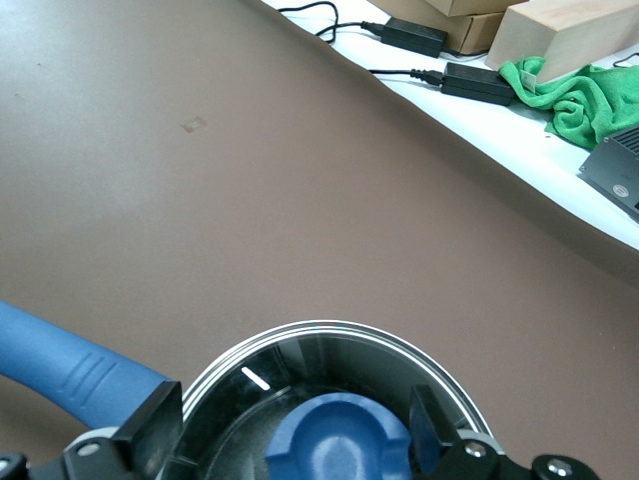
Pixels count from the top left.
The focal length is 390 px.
[request] Do the fingers need to come up or go down in the wrist cam's view to aim at the blue knob near (334,445)?
[reply] down
[request] Looking at the image, how far left or right of the fingertips is the blue knob near (334,445) (mm)?
[reply] 15 to the right
